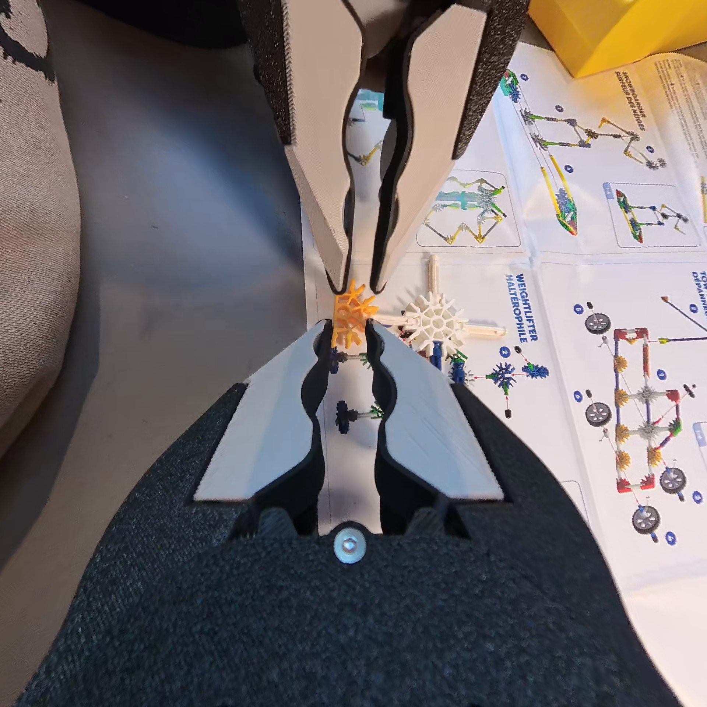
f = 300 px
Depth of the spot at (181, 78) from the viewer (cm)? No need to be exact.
18cm from the camera.
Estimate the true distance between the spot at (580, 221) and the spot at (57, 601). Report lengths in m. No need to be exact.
0.34m or so.
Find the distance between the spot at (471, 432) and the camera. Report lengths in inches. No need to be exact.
It's roughly 3in from the lens.
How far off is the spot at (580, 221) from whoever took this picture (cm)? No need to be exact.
20cm from the camera.
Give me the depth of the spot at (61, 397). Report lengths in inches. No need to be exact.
5in.
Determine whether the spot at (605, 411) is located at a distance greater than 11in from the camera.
No
